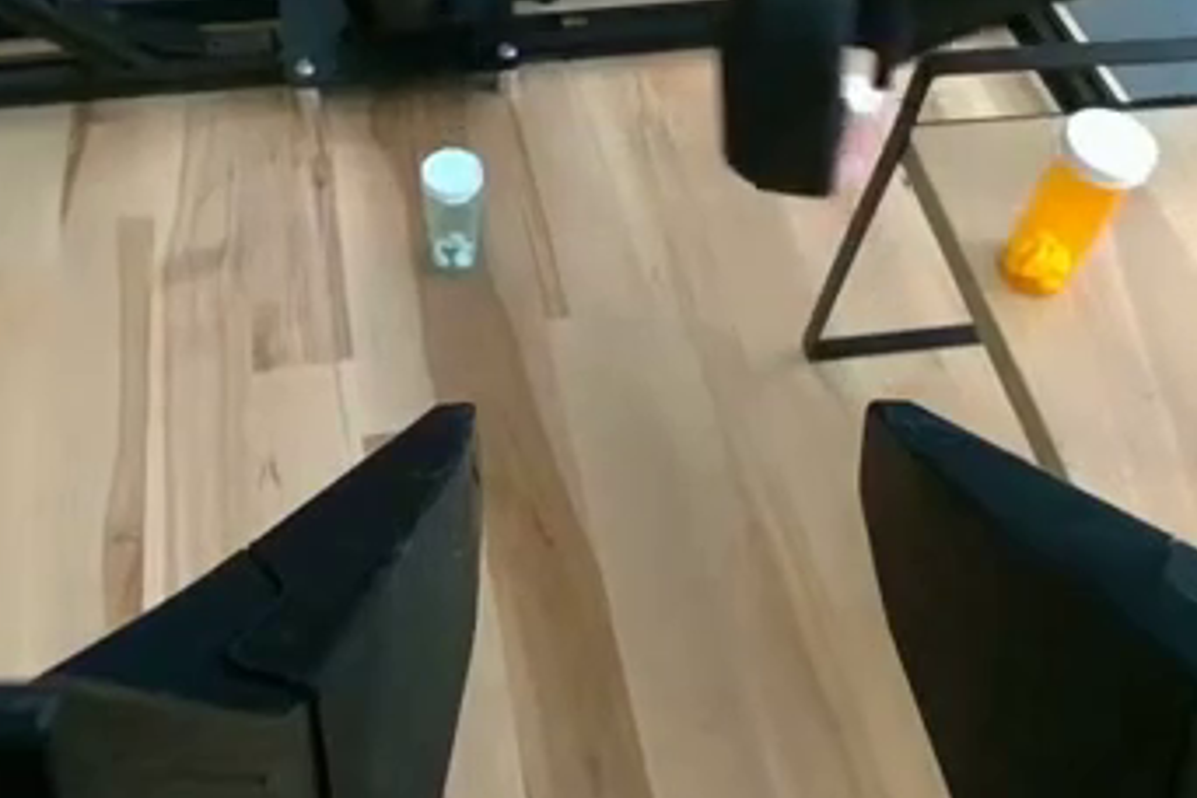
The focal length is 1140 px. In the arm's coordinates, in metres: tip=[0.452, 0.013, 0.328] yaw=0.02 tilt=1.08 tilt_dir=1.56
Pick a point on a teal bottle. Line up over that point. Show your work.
Teal bottle: pixel (449, 204)
Going straight down, the gripper lands: below the picture
Error right in the picture ≈ -0.054 m
Error up in the picture ≈ 0.285 m
Picture right, in the arm's axes = (cos(yaw), sin(yaw)) = (cos(0.02), sin(0.02)) = (1.000, 0.020)
Picture up, in the arm's axes = (-sin(yaw), cos(yaw)) = (-0.020, 1.000)
Move = error right · picture right + error up · picture up = -0.054 · (1.000, 0.020) + 0.285 · (-0.020, 1.000) = (-0.060, 0.284) m
Target = tip + move = (0.452, 0.013) + (-0.060, 0.284) = (0.392, 0.297) m
Length of the move = √((-0.060)² + 0.284²) = 0.290 m
Lined up before the move (within 0.02 m)? 0.290 ≥ 0.02, so no
